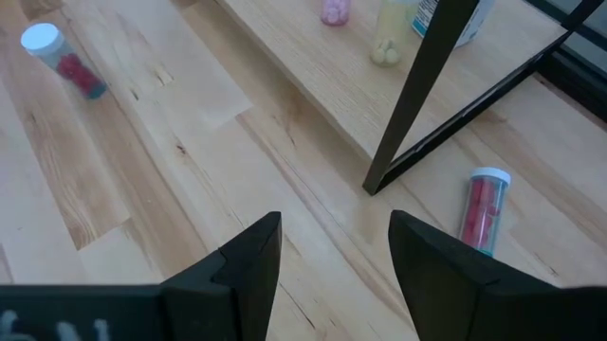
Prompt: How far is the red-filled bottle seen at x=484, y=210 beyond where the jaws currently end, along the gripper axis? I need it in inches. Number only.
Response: 3.8

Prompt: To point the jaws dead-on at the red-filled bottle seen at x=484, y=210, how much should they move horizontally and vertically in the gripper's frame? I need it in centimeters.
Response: right: 11.5; down: 4.6

